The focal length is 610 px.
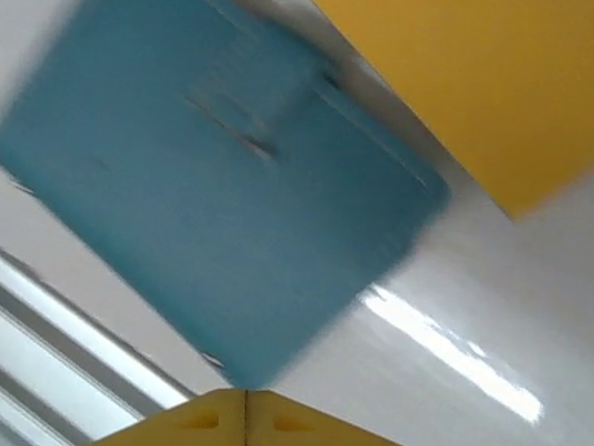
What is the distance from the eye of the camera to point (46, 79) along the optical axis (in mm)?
153

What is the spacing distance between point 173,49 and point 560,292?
11.3 centimetres

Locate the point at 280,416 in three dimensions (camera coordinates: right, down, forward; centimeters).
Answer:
(-0.2, 2.6, 8.3)

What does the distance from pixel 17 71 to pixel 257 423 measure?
0.141 metres

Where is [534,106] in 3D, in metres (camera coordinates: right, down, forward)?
(0.050, -0.024, 0.131)

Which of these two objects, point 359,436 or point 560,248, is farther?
point 560,248

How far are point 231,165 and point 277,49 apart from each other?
3.0cm

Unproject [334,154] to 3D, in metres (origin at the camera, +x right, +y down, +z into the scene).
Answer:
(0.009, -0.016, 0.142)

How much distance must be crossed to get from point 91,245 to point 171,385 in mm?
55

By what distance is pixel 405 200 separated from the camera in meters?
0.142

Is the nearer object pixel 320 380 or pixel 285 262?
pixel 285 262

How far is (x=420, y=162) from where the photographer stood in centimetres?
14.0

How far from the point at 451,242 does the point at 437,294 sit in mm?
15

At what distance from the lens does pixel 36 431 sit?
20.5 cm

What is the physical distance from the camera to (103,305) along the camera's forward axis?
0.187 meters

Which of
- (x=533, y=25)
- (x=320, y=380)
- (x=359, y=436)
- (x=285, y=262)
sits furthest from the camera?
(x=320, y=380)

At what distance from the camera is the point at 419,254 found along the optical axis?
160mm

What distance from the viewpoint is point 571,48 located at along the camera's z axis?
0.415ft

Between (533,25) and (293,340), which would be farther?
(293,340)

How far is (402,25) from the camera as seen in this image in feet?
0.434

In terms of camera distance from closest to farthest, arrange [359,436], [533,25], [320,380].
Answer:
[359,436] → [533,25] → [320,380]

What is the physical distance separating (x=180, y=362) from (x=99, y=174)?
0.066 metres

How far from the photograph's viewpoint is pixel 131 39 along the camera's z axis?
14.7 cm
